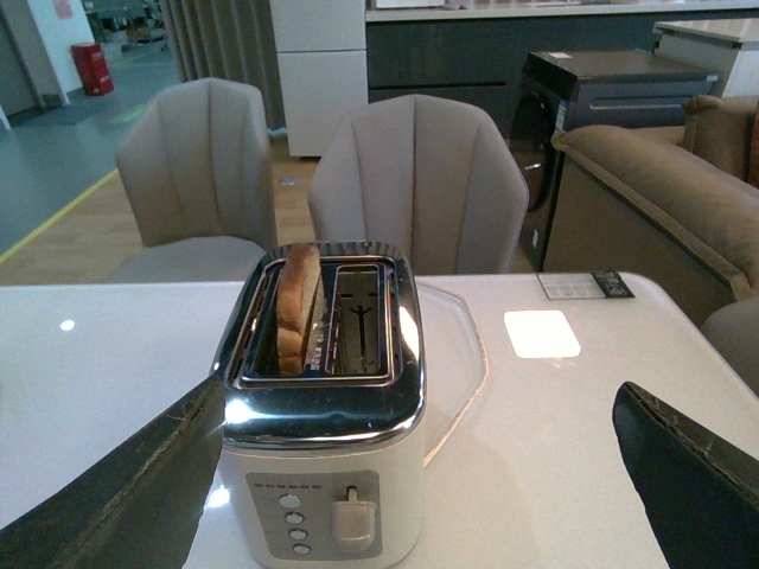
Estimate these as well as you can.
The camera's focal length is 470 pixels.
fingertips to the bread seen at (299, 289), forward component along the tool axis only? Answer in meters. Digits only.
0.231
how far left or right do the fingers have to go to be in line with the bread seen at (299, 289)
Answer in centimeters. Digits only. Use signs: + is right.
-6.9
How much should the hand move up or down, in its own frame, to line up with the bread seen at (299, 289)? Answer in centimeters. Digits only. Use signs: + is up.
-10.8
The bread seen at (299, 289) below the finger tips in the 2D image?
no
